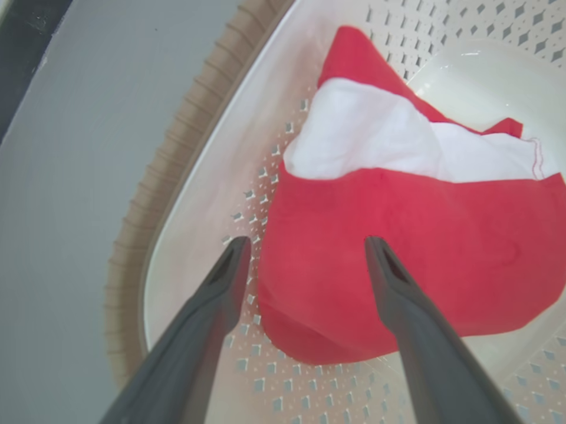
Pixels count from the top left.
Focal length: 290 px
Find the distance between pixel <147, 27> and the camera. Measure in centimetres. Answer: About 31.5 cm.
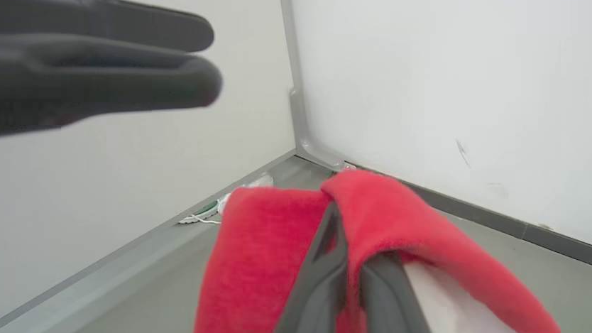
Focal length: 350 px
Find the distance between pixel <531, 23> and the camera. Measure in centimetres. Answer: About 53.0 cm.
